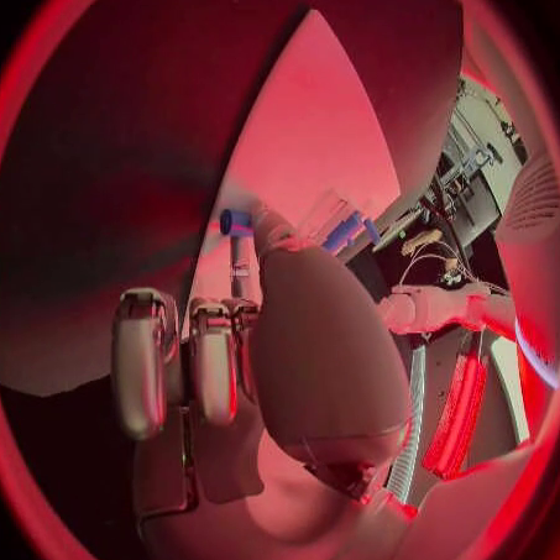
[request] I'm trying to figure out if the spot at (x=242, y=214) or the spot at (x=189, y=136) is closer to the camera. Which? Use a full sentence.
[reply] For the spot at (x=242, y=214) versus the spot at (x=189, y=136), closer to the camera is the spot at (x=189, y=136).
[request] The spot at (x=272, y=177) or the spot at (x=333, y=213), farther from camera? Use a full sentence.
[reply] Looking at the spot at (x=272, y=177) and the spot at (x=333, y=213), the one further back is the spot at (x=333, y=213).
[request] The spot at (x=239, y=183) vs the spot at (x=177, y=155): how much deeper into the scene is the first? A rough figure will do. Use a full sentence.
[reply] The spot at (x=239, y=183) is farther from the camera than the spot at (x=177, y=155) by 31 millimetres.
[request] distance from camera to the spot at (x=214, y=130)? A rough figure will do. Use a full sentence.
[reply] The spot at (x=214, y=130) has a depth from the camera of 63 millimetres.
